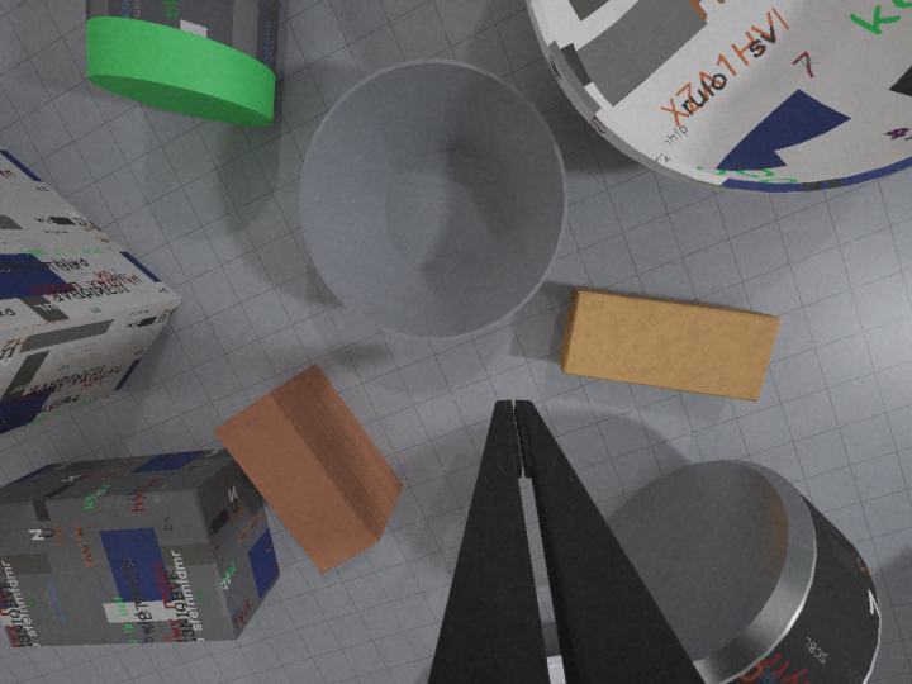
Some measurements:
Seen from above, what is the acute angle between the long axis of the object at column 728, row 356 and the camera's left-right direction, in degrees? 7°
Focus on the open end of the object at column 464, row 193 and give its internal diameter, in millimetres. 85 millimeters
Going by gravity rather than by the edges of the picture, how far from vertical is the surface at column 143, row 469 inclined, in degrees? 0°
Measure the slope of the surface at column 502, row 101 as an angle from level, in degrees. 60°
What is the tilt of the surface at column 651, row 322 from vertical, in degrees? 90°
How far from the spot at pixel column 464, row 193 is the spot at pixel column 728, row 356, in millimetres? 114 millimeters
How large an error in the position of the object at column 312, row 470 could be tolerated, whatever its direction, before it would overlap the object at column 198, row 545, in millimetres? 24 millimeters
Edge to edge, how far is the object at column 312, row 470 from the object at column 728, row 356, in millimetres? 87 millimeters
